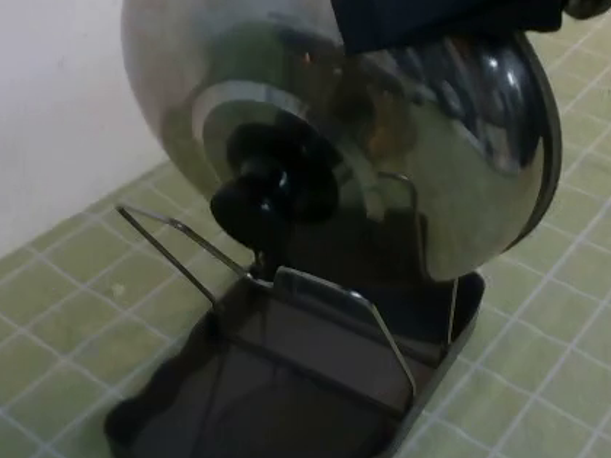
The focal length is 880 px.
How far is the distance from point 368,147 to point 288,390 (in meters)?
0.217

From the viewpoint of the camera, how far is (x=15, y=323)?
1.921ft

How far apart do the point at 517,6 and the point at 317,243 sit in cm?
15.3

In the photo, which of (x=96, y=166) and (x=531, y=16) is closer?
(x=531, y=16)

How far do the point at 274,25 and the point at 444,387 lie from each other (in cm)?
27.1

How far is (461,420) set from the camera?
50.6 cm

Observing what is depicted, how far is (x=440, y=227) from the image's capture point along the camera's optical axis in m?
0.380

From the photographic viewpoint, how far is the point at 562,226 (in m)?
0.638

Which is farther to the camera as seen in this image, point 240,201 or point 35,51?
point 35,51

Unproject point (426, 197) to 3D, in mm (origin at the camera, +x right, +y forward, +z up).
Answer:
(51, 368, 14)

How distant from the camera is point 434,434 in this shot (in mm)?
500

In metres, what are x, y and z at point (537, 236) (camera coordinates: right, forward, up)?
(0.168, 0.630, -0.005)

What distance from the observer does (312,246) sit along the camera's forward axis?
412mm

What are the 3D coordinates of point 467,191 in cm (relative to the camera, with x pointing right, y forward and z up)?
(6.7, 36.1, 1.6)

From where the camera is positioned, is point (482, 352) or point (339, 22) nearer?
point (339, 22)

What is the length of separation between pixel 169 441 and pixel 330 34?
27.3 cm

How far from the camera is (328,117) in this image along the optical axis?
0.357m

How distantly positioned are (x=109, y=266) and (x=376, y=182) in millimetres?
309

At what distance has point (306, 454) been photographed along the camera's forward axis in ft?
1.612

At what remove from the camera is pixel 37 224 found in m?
0.620

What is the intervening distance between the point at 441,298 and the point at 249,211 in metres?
0.224
